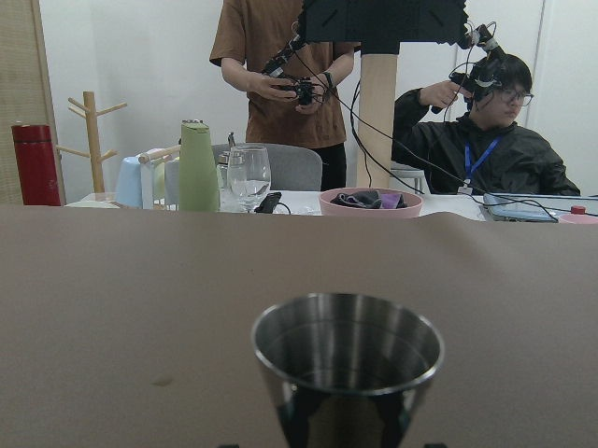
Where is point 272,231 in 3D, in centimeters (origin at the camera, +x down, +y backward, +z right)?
(0.7, -58.5, -3.6)

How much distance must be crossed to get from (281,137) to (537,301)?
52.51 inches

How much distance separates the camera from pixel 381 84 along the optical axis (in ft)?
3.874

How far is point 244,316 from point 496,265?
0.950ft

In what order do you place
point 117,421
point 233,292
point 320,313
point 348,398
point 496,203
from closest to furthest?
point 348,398, point 320,313, point 117,421, point 233,292, point 496,203

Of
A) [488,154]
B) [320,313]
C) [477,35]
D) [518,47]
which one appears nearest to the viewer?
[320,313]

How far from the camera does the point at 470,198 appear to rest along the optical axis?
51.48 inches

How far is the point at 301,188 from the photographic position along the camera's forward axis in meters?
1.397

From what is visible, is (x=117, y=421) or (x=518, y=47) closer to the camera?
(x=117, y=421)

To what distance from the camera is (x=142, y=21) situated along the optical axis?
241.3 cm

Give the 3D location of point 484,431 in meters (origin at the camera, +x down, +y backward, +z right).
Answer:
(0.113, -0.238, 0.101)

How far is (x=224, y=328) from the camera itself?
34.2 centimetres

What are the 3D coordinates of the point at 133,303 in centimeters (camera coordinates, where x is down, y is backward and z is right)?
(6.7, -37.9, -14.5)

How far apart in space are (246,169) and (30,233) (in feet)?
1.079

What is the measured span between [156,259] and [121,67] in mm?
2390

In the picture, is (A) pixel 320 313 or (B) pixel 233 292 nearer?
(A) pixel 320 313

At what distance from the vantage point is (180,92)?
8.237ft

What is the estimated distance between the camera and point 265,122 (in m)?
1.632

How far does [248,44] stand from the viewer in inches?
62.03

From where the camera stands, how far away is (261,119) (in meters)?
1.635

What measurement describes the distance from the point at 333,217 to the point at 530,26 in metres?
2.253

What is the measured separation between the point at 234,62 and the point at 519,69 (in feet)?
3.226
